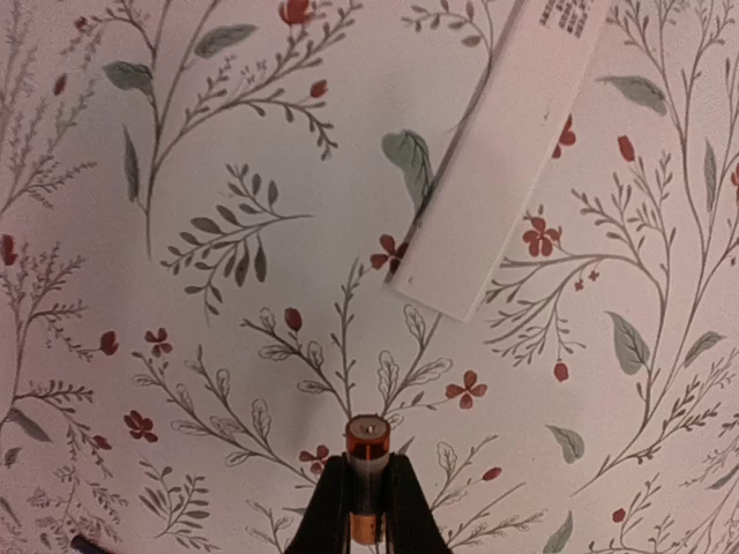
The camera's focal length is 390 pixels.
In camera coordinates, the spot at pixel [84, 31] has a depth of 11.2cm.
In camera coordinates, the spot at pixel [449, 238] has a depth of 11.8cm.
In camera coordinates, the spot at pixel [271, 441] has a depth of 13.9cm.
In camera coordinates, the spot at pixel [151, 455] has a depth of 14.5cm.
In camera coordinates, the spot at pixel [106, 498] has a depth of 15.4cm.
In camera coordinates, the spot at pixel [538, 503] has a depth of 14.0cm.
